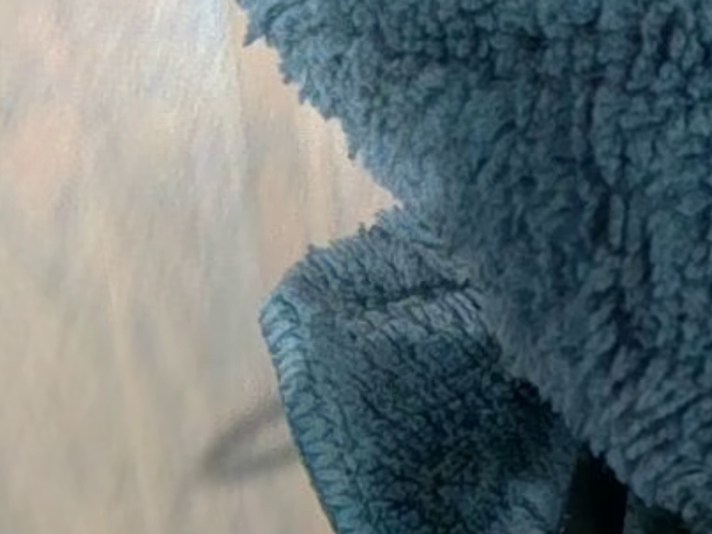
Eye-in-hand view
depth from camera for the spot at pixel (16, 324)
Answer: Roughly 13.8 in
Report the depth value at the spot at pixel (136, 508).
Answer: Roughly 14.1 in
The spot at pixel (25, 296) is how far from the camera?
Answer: Roughly 13.7 in
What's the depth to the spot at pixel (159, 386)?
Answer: Roughly 13.6 in
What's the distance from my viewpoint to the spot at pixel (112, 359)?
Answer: Roughly 13.6 in
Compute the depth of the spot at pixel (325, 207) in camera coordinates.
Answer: Roughly 12.4 in
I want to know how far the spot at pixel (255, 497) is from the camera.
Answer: Roughly 13.6 in
